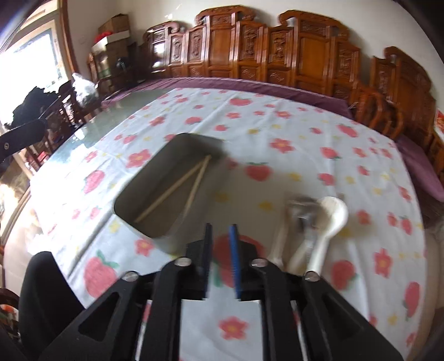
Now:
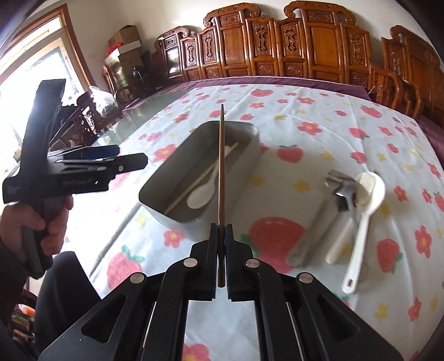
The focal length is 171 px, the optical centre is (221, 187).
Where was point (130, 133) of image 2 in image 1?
[107, 132]
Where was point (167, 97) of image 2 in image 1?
[146, 95]
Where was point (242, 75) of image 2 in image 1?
[224, 77]
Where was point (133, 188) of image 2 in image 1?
[106, 193]
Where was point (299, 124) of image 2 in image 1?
[272, 140]
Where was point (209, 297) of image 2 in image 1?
on the gripper
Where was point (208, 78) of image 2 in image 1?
[191, 76]
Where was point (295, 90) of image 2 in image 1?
[274, 102]
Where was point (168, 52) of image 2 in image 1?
[155, 46]
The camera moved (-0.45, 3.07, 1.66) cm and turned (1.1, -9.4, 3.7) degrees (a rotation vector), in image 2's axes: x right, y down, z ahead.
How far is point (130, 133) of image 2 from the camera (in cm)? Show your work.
In image 1: (107, 132)
Lens distortion: too large to triangulate
Depth: about 56.3 cm
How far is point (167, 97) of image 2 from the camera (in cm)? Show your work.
In image 1: (146, 95)
Lens distortion: too large to triangulate
Depth: about 77.3 cm
